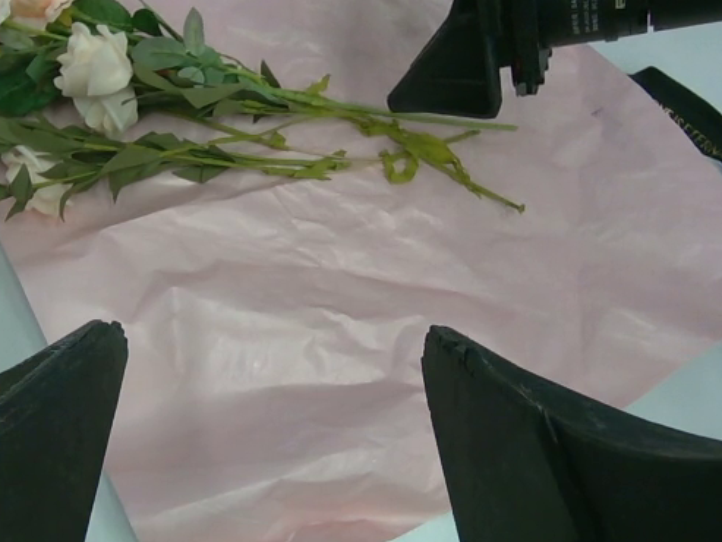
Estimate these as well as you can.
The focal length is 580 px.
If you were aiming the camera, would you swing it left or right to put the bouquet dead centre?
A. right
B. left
B
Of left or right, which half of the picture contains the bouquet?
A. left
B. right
A
